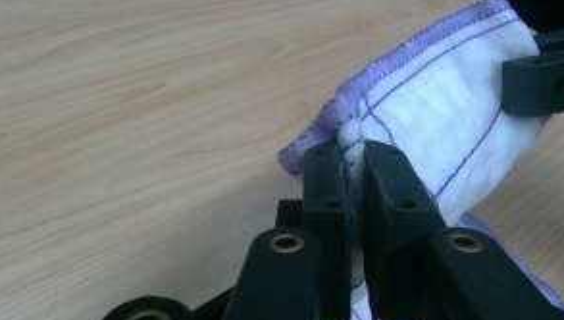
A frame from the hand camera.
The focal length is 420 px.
Does the cloth located at (443, 97) fall at a range of less than 8 cm from the camera? Return a boolean. -> false
How much is the distance from the cloth located at (443, 97) to the table located at (97, 78), in centimetres? Tell me briefly. -> Best guess: 21.8 cm.
Where along the depth axis is the table located at (97, 78), counting from the camera, in centimetres? Tell me briefly. -> 26.8 cm, roughly.
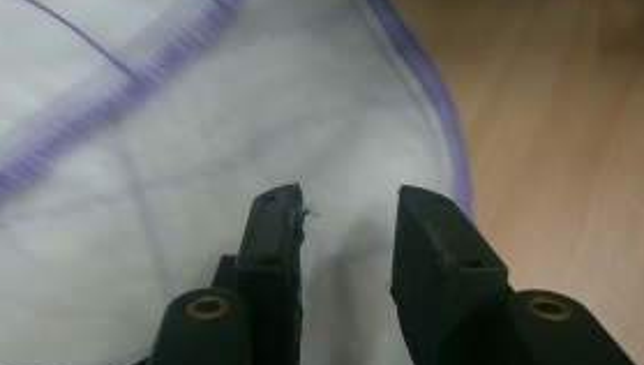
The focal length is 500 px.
Does the white cloth located at (45, 167) fall at a range of less than 20 cm from the camera? Return a boolean. -> true
How much is the distance from the spot at pixel (462, 28) to the spot at pixel (354, 58), in centimetres? Tell me briefly. -> Best guess: 4.2 cm.
Where along the depth axis is the spot at pixel (201, 246), counting from the camera, in centimetres? Tell me briefly. -> 13.7 cm, roughly.
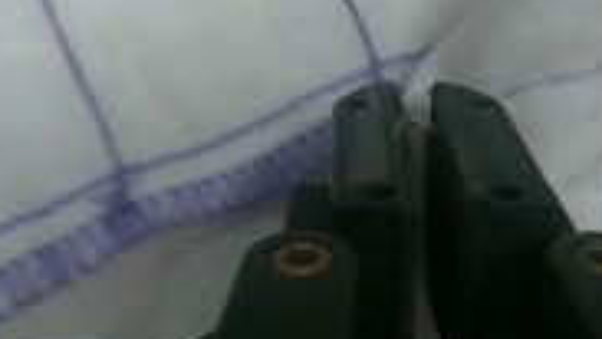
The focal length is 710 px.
Does the spot at pixel (281, 31) fall at a range of less than 9 cm from the camera? Return a boolean. -> false
How much is the distance from the spot at pixel (149, 199) to the cloth located at (143, 24), in centimetres? Tell me briefly. -> Best guess: 3.5 cm.
Where along the depth axis is the cloth located at (143, 24), counting from the camera, in centimetres? Tell me briefly. -> 12.9 cm, roughly.
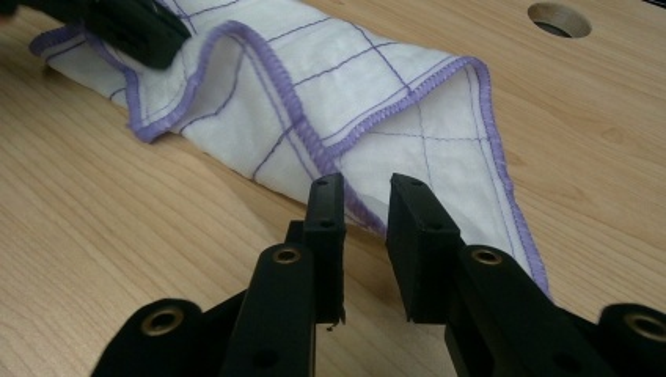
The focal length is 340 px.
Does the cloth located at (314, 95) fall at a range of less than 8 cm from the camera? Return a boolean. -> false
How much is the distance from the spot at pixel (515, 217) to the cloth located at (314, 95), in centimetres? Tell me briefly. -> Best guess: 11.5 cm.
Where along the depth axis is the spot at pixel (525, 52), counting from the camera, in centimetres? Tell me briefly. -> 24.2 cm, roughly.
